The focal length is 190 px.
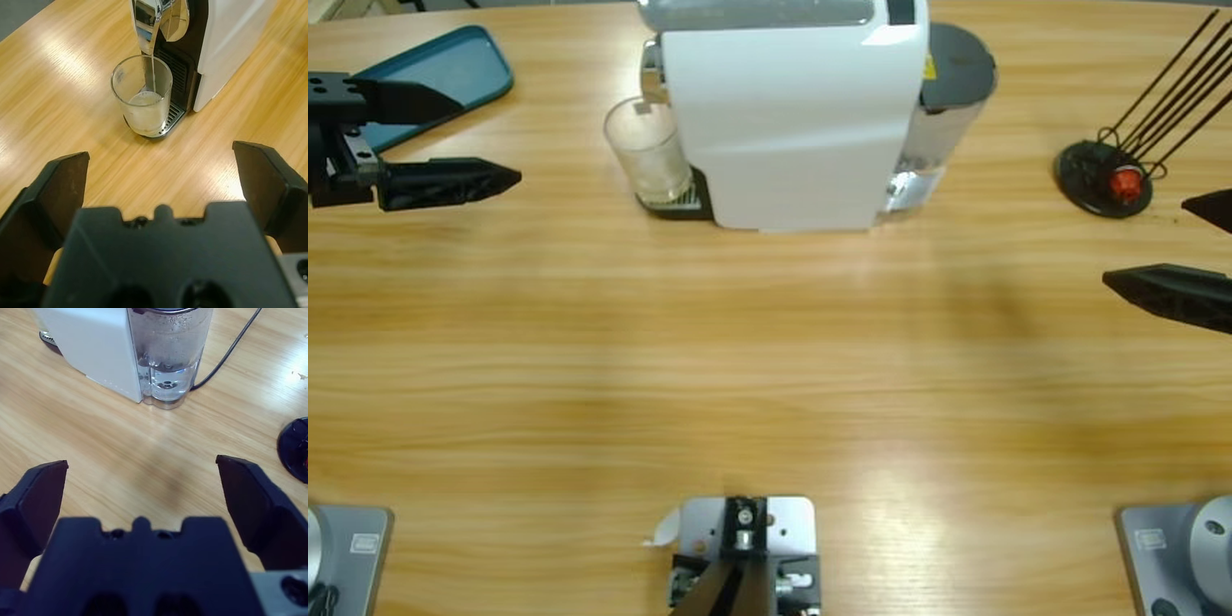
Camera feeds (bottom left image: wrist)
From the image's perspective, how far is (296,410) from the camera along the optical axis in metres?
0.333

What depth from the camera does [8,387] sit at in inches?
14.84

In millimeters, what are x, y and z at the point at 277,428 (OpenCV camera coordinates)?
(197, -53, 325)

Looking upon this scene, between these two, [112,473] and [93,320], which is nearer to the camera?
[93,320]

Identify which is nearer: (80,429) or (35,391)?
(80,429)

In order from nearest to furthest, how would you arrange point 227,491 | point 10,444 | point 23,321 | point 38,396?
1. point 227,491
2. point 10,444
3. point 38,396
4. point 23,321

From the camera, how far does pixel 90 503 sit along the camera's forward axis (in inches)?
11.75

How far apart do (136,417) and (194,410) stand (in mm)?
99

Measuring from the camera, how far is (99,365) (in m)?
0.310

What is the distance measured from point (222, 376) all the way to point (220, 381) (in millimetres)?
12

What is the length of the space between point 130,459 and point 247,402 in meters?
0.220

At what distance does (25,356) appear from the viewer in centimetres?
39.9

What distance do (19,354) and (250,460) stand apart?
1.648 ft

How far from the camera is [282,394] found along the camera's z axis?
0.343m

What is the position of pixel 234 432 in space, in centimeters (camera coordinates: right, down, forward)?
(13.0, -4.8, 32.6)

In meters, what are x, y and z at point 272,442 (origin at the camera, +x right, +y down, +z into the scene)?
(0.186, -0.030, 0.318)

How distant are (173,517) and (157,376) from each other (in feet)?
0.668

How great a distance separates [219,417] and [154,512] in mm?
193

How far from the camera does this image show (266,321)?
0.393 metres

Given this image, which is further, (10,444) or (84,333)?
(10,444)

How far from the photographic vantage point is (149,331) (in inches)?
8.29

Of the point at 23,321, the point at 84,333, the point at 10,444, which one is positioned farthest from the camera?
the point at 23,321

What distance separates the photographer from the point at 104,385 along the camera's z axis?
0.357m
